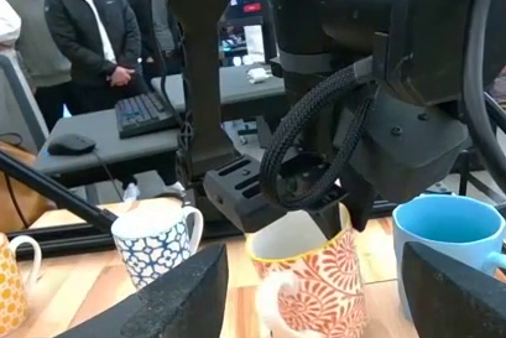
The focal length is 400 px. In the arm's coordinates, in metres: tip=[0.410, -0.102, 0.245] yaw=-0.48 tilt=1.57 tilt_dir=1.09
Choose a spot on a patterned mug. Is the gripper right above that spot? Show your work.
Patterned mug: pixel (311, 292)
Going straight down, the gripper lands: below the picture
Offset right in the picture ≈ 0.002 m
Offset up in the picture ≈ 0.160 m
Picture right, in the arm's axes = (cos(yaw), sin(yaw)) = (cos(-0.48), sin(-0.48)) = (0.887, -0.462)
Picture up, in the arm's axes = (-sin(yaw), cos(yaw)) = (0.462, 0.887)
Move = offset right * picture right + offset up * picture up = 0.002 * (0.887, -0.462) + 0.160 * (0.462, 0.887) = (0.076, 0.141) m
Goal = tip + move = (0.410, -0.102) + (0.076, 0.141) = (0.486, 0.039) m
Distance to move = sqrt(0.076^2 + 0.141^2) = 0.160 m
Lined up (within 0.02 m)? 0.160 >= 0.02, so no
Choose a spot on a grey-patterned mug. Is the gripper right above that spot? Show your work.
Grey-patterned mug: pixel (156, 243)
Going straight down, the gripper lands: below the picture
Offset right in the picture ≈ -0.161 m
Offset up in the picture ≈ 0.297 m
Picture right, in the arm's axes = (cos(yaw), sin(yaw)) = (cos(-0.48), sin(-0.48)) = (0.887, -0.462)
Picture up, in the arm's axes = (-sin(yaw), cos(yaw)) = (0.462, 0.887)
Move = offset right * picture right + offset up * picture up = -0.161 * (0.887, -0.462) + 0.297 * (0.462, 0.887) = (-0.006, 0.338) m
Goal = tip + move = (0.410, -0.102) + (-0.006, 0.338) = (0.404, 0.236) m
Distance to move = sqrt((-0.006)^2 + 0.338^2) = 0.338 m
Lined up (within 0.02 m)? 0.338 >= 0.02, so no
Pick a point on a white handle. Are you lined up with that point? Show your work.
White handle: pixel (189, 209)
Going straight down, the gripper lands: below the picture
Offset right in the picture ≈ -0.136 m
Offset up in the picture ≈ 0.358 m
Picture right, in the arm's axes = (cos(yaw), sin(yaw)) = (cos(-0.48), sin(-0.48)) = (0.887, -0.462)
Picture up, in the arm's axes = (-sin(yaw), cos(yaw)) = (0.462, 0.887)
Move = offset right * picture right + offset up * picture up = -0.136 * (0.887, -0.462) + 0.358 * (0.462, 0.887) = (0.045, 0.380) m
Goal = tip + move = (0.410, -0.102) + (0.045, 0.380) = (0.455, 0.278) m
Distance to move = sqrt(0.045^2 + 0.380^2) = 0.383 m
Lined up (within 0.02 m)? 0.383 >= 0.02, so no
